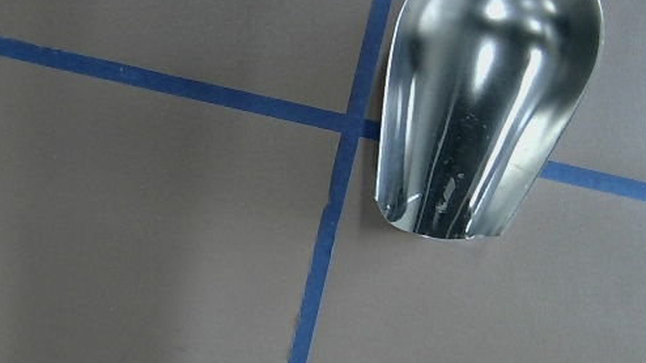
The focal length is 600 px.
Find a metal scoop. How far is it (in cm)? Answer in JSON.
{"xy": [488, 80], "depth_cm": 29.4}
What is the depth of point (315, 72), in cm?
32.2
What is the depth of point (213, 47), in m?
0.320
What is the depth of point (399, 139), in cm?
30.9
